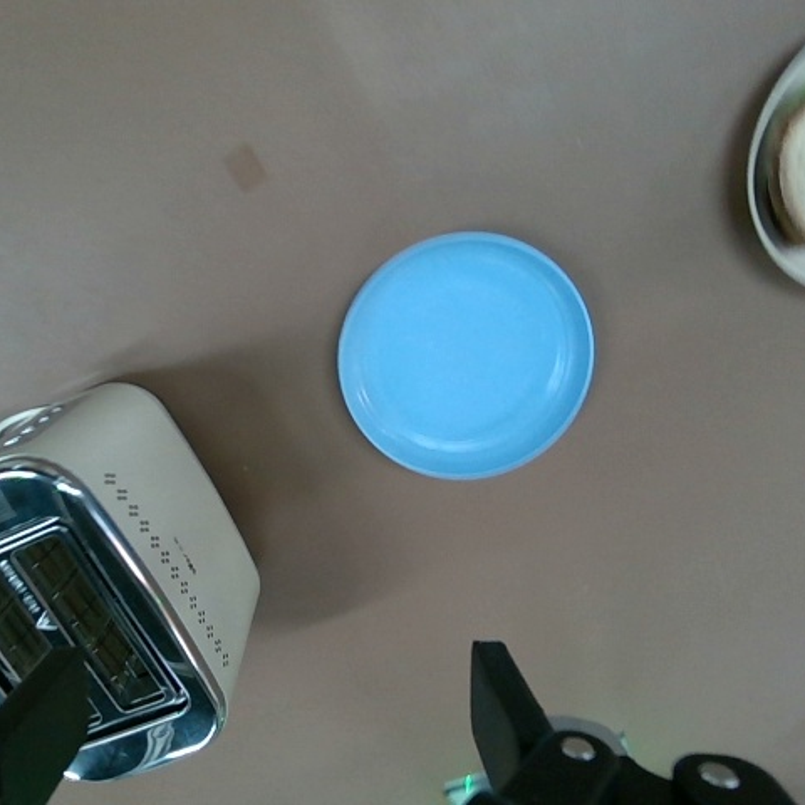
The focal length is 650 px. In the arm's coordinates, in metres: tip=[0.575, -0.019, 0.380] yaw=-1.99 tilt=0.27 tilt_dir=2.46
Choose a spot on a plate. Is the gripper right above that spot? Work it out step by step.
Plate: pixel (465, 351)
Spot straight below the gripper: (344, 327)
Offset right in the picture ≈ 0.096 m
Offset up in the picture ≈ -0.024 m
Picture right, in the arm's axes = (cos(yaw), sin(yaw)) = (cos(-1.99), sin(-1.99)) = (-0.407, -0.913)
Picture up, in the arm's axes = (-sin(yaw), cos(yaw)) = (0.913, -0.407)
Move = offset right · picture right + offset up · picture up = 0.096 · (-0.407, -0.913) + (-0.024) · (0.913, -0.407) = (-0.061, -0.078) m
New position = tip + move = (0.575, -0.019) + (-0.061, -0.078) = (0.514, -0.097) m
Length of the move = √((-0.061)² + (-0.078)²) = 0.099 m
Lined up (within 0.02 m)? 0.099 ≥ 0.02, so no
